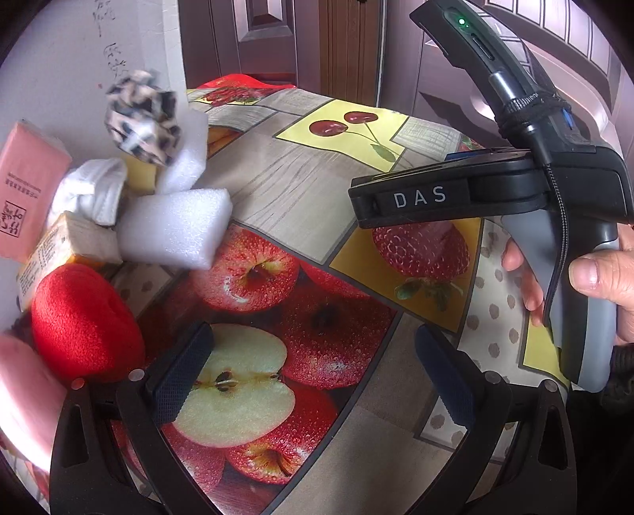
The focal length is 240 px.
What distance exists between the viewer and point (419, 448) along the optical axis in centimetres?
7.8

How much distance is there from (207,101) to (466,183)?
401 millimetres

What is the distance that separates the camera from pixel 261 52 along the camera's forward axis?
502mm

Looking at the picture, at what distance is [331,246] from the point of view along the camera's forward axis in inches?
5.57

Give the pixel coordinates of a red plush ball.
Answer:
[81, 321]

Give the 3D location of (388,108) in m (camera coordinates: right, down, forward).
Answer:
(0.171, -0.342, 0.461)

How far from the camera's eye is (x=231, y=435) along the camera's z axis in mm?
84

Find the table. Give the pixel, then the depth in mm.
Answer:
(300, 190), 170 mm

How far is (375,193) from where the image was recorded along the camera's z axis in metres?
0.100

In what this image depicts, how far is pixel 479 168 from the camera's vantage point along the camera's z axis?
6.4 cm

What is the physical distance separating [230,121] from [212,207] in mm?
181

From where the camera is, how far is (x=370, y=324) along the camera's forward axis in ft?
0.380

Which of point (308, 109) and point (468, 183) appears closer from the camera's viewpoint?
point (468, 183)

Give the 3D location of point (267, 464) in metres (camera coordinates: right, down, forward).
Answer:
(-0.020, 0.089, 0.077)

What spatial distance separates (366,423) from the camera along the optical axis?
89 millimetres

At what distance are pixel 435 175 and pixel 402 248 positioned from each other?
0.066 m

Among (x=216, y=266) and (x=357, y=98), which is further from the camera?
(x=357, y=98)

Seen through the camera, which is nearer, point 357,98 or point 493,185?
point 493,185

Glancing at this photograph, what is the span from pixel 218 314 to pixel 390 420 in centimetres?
9.9
